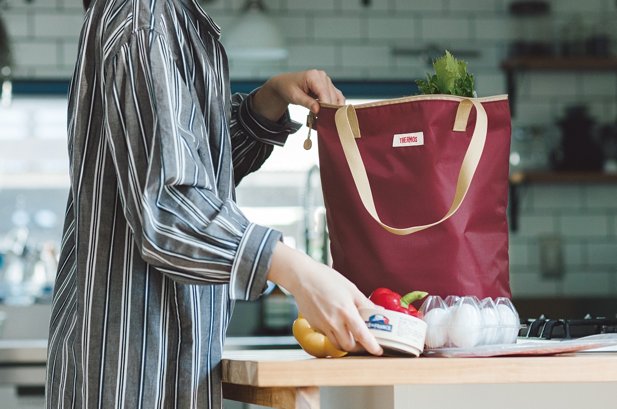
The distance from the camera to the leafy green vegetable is 1.86 meters.
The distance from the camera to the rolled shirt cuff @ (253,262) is 1.54 meters.
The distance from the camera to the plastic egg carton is 1.65 meters.
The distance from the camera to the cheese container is 1.56 meters.
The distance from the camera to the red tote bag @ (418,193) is 1.78 meters.
